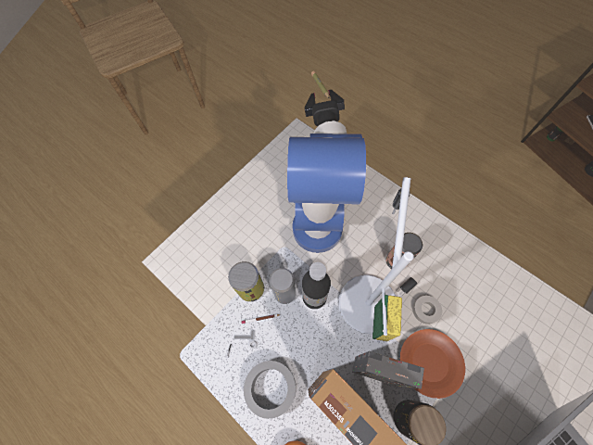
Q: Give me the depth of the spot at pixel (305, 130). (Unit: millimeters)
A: About 1043mm.
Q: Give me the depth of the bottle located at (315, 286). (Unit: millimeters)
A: About 669mm.
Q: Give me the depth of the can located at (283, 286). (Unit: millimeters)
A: About 711mm.
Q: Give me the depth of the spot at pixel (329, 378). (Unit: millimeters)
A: About 483mm.
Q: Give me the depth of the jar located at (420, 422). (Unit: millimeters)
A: About 618mm.
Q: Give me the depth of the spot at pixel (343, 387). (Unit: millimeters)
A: About 479mm.
